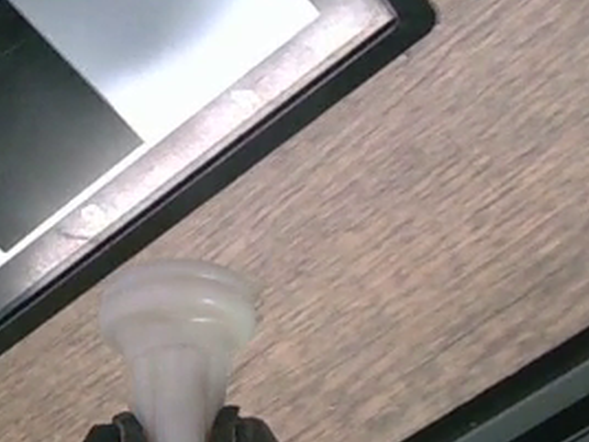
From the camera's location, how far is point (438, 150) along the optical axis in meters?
0.163

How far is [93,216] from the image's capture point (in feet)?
0.458

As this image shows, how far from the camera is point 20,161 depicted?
5.22 inches

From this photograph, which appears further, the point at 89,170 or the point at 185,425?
the point at 89,170

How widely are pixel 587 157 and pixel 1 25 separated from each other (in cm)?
11.0

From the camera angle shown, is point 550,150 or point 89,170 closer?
point 89,170

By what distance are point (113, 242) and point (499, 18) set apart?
0.076 meters

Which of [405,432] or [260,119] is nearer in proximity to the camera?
[260,119]

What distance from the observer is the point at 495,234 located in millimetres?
175

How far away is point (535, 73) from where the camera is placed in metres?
0.158

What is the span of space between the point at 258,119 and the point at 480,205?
0.182 feet

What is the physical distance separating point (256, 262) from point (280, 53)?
52 millimetres

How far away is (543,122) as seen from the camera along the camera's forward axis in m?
0.164

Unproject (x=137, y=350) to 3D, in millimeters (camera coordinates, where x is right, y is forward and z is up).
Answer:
(-17, 95, -14)

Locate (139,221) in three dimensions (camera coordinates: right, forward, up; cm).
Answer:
(-2.6, 14.1, 0.0)

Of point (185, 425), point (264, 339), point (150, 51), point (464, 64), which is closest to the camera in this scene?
point (185, 425)

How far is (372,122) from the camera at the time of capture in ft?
0.519

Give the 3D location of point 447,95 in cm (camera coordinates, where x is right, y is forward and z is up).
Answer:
(2.7, 15.8, 2.3)

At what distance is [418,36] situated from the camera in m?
0.134

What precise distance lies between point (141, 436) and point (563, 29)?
0.350 feet

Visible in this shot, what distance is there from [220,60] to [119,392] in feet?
0.276

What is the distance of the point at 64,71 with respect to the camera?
12.6 centimetres

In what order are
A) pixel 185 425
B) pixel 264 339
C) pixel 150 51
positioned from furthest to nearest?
pixel 264 339 > pixel 150 51 > pixel 185 425
